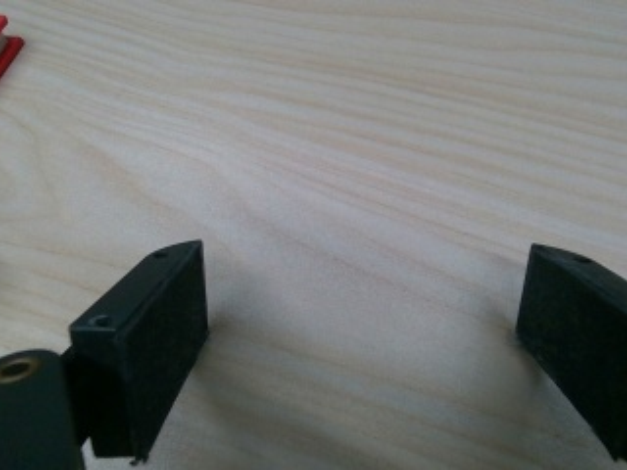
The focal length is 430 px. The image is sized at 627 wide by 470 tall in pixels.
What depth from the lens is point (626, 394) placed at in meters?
0.060

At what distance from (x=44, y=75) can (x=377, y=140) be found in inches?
4.62

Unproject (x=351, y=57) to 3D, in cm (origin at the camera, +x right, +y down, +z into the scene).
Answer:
(1.4, -6.3, 15.1)

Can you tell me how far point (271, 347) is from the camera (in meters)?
0.100

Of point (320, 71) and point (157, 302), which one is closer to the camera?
point (157, 302)

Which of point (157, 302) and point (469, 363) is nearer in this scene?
point (157, 302)

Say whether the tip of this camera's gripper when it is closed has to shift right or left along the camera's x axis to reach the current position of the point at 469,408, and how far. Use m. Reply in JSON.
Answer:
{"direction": "right", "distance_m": 0.023}

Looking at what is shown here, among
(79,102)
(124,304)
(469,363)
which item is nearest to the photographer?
(124,304)

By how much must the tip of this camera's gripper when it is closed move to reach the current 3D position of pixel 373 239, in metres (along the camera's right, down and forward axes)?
(0.005, -0.005, 0.002)

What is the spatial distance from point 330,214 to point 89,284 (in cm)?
6.5

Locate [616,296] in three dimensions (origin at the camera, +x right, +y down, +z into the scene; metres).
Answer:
(0.047, 0.010, 0.064)

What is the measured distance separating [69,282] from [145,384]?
5.8cm

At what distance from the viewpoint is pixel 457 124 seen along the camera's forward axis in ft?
0.441

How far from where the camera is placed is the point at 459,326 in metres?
0.102

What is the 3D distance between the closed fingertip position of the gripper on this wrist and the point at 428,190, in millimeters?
31

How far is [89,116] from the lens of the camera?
138mm

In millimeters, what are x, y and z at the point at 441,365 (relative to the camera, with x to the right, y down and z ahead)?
(29, 30, 97)

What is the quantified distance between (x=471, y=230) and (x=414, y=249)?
1.7 cm

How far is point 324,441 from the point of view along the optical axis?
0.294 ft

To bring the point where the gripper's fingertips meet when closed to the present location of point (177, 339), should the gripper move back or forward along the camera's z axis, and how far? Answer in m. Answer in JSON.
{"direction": "back", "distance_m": 0.037}

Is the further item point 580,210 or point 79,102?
point 79,102

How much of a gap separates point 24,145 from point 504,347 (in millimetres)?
149

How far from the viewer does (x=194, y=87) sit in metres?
0.144

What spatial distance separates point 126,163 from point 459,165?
0.100 meters

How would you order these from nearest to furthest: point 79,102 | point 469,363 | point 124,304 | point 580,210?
point 124,304
point 469,363
point 580,210
point 79,102

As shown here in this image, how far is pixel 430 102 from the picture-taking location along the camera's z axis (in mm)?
139

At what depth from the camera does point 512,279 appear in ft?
0.353
